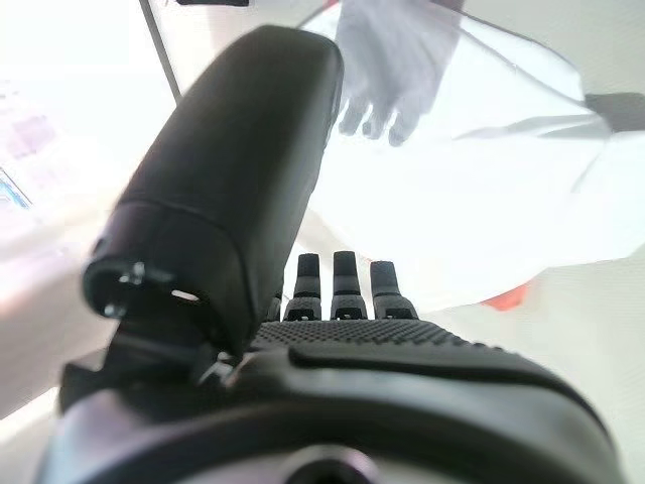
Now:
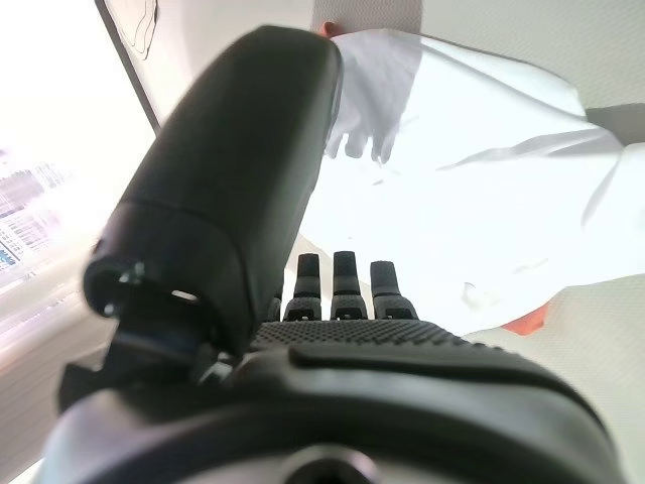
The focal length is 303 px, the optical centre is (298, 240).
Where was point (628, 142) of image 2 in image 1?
[618, 130]
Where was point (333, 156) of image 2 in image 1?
[339, 125]
